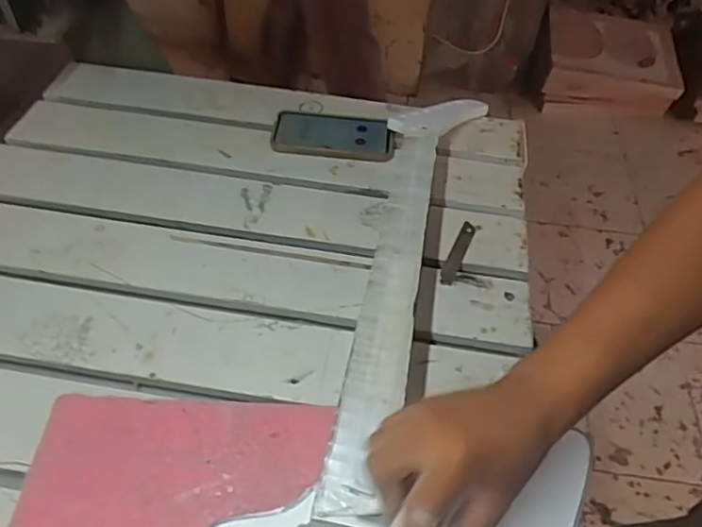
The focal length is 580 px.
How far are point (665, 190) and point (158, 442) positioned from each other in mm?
1893

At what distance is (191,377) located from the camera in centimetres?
56.1

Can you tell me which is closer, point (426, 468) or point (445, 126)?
point (426, 468)

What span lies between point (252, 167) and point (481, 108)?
1.140ft

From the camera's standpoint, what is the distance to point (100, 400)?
0.528 m

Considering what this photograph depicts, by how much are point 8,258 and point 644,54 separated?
2151 mm

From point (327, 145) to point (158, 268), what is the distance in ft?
0.910

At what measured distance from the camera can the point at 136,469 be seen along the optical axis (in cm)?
48.7

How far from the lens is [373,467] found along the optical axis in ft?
1.252

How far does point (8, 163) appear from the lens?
2.406 feet

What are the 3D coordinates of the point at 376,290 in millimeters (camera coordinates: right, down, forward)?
(25, 26, 557)

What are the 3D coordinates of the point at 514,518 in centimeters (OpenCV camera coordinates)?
(12.0, 18.6, 42.5)

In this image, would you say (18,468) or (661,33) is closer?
(18,468)

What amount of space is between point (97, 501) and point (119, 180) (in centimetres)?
39.6

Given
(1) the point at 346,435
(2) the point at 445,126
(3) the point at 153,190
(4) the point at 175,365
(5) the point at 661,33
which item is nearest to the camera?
(1) the point at 346,435

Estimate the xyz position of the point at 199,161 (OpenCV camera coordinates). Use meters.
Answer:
(-0.197, -0.132, 0.755)

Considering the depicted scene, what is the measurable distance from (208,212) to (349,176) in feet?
0.613

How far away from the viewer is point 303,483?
48.5cm

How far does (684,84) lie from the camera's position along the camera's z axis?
80.90 inches

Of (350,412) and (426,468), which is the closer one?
(426,468)

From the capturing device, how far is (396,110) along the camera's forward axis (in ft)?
2.756

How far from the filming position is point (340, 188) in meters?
0.744

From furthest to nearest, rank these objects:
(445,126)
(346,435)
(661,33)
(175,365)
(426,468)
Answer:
1. (661,33)
2. (445,126)
3. (175,365)
4. (346,435)
5. (426,468)
